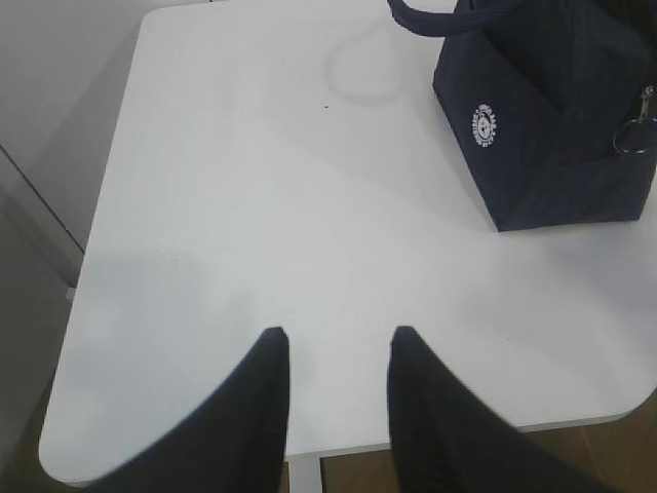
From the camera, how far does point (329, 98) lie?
1.456 feet

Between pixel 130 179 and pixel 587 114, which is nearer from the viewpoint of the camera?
pixel 587 114

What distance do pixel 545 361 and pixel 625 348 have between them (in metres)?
0.045

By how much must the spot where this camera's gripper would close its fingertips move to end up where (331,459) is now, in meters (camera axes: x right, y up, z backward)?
(-0.001, -0.095, -0.169)

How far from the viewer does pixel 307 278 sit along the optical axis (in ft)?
1.068

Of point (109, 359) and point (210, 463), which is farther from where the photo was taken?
point (109, 359)

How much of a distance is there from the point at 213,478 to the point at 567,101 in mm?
245

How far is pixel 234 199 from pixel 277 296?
0.093m

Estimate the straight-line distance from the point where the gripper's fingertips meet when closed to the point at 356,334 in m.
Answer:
0.181

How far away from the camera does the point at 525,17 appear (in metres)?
0.259

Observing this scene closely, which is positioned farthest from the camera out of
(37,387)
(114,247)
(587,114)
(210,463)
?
(37,387)

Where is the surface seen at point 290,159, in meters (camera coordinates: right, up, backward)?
(-0.030, 0.055, -0.397)

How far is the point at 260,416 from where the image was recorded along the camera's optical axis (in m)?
0.082

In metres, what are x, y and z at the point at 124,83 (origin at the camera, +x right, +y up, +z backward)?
(-0.228, 0.164, -0.570)

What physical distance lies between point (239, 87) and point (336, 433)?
31.9 centimetres

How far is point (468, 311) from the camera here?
0.302m

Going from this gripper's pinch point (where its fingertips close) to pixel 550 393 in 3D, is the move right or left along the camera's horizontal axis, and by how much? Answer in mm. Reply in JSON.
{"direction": "right", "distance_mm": 114}

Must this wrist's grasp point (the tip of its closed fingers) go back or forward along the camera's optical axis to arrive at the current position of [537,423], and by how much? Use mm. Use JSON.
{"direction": "forward", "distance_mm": 139}

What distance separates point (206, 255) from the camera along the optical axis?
344 millimetres

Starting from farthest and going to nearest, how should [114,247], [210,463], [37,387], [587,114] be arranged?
[37,387]
[114,247]
[587,114]
[210,463]

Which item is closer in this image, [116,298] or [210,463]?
[210,463]

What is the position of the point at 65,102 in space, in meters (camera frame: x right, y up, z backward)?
(-0.286, 0.139, -0.554)

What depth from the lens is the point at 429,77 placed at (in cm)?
45.1

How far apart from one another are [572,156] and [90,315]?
0.298m

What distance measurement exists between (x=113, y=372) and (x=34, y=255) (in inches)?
19.26

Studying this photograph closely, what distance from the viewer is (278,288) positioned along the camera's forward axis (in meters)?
0.323

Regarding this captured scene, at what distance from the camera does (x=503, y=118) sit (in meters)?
0.303
